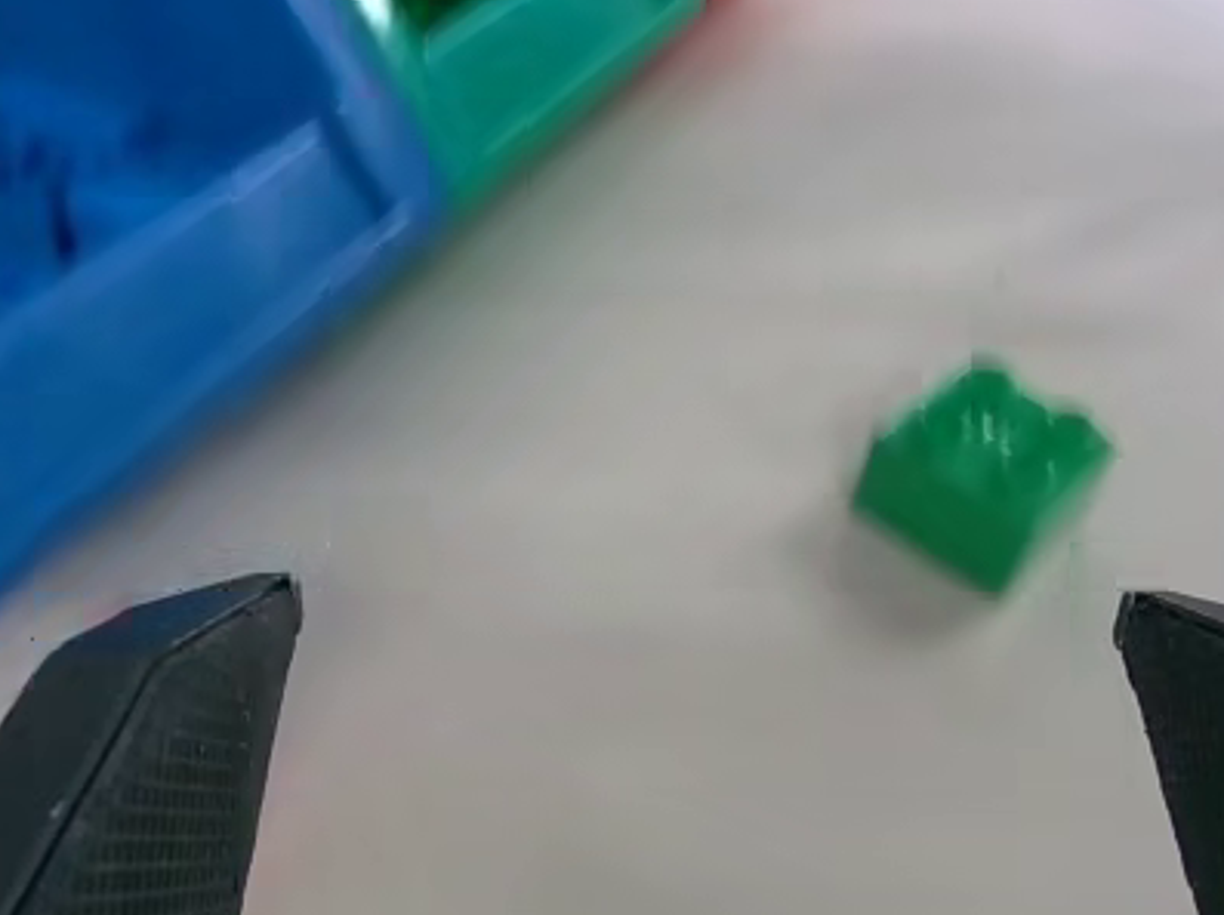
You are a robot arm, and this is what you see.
Query: I'm curious how wide the studded green block seen at (978, 472) is. Use millimetres. Number only.
Result: 32
